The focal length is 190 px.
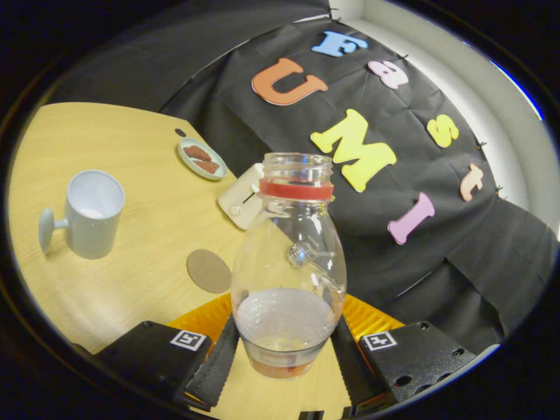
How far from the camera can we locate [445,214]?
75.8 cm

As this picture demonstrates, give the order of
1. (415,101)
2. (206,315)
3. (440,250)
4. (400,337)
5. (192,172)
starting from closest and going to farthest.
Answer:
(400,337), (206,315), (192,172), (415,101), (440,250)

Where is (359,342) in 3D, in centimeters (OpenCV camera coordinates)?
(3.5, 6.8, 5.9)

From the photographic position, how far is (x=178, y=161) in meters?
0.513

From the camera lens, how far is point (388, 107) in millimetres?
715

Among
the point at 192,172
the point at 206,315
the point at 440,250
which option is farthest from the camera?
the point at 440,250

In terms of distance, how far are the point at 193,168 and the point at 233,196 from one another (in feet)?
0.612

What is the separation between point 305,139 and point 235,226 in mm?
538

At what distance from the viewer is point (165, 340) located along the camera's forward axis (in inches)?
2.04

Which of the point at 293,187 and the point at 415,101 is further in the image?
the point at 415,101

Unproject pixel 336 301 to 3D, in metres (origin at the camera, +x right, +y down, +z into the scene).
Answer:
(0.027, 0.050, 0.079)

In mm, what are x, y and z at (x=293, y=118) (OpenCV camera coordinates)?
(55, -472, 763)

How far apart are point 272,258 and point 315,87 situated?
0.972 m

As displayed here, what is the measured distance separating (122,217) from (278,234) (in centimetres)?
31.4

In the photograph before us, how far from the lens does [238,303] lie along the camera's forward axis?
8.2 centimetres

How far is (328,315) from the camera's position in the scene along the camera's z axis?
0.076m

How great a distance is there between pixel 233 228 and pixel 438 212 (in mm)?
1010

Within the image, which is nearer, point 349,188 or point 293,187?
point 293,187

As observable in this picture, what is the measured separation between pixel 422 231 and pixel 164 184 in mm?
1101

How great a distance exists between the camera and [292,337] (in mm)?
73

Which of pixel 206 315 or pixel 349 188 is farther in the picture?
pixel 349 188

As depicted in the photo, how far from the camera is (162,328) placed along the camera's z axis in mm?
60

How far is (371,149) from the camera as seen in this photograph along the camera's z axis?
2.489 feet
